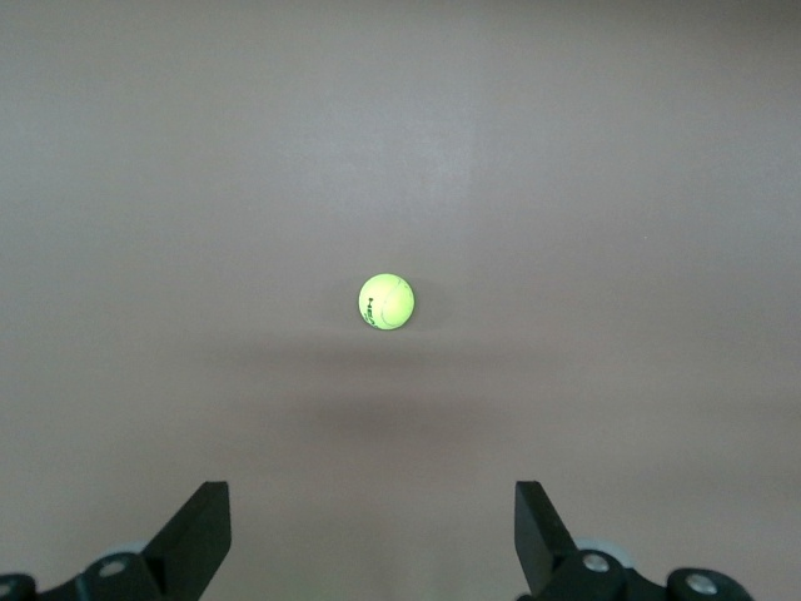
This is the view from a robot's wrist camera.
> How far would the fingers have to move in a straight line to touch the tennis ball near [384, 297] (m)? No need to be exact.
Distance is 0.40 m.
